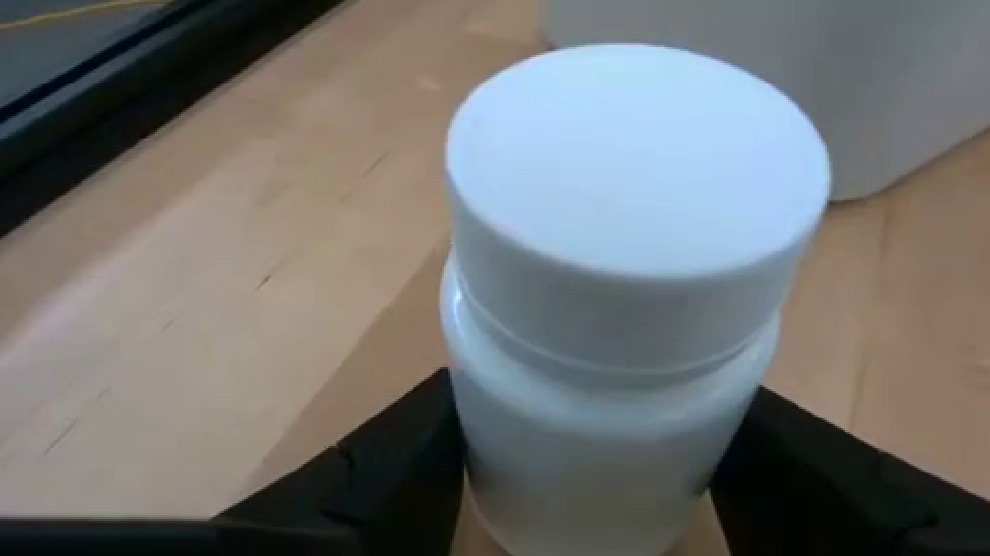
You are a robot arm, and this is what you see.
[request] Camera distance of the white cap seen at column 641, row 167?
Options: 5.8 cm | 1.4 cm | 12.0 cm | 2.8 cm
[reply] 5.8 cm
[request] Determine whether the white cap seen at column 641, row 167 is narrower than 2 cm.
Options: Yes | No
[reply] No
